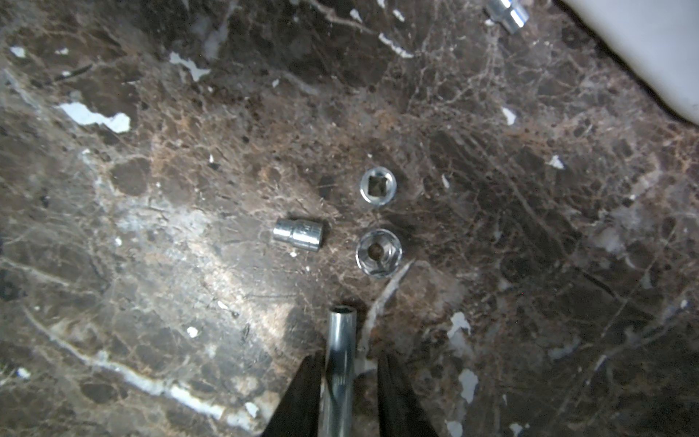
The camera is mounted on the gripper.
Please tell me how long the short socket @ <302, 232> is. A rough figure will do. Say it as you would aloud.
Two centimetres.
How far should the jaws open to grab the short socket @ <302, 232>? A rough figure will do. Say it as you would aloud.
One centimetre.
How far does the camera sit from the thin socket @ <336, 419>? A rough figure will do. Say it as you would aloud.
Ten centimetres.
